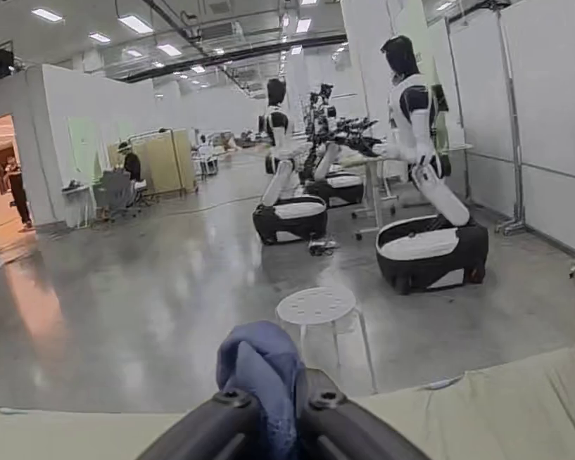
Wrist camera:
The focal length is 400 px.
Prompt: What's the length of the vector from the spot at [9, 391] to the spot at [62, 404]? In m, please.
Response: 0.472

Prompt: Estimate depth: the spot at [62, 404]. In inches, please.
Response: 70.7

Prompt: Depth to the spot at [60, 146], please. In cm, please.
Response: 658.4

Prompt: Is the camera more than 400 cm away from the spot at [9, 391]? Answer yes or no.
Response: No

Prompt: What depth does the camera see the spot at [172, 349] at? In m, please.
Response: 2.314

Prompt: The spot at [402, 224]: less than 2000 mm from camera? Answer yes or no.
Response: No

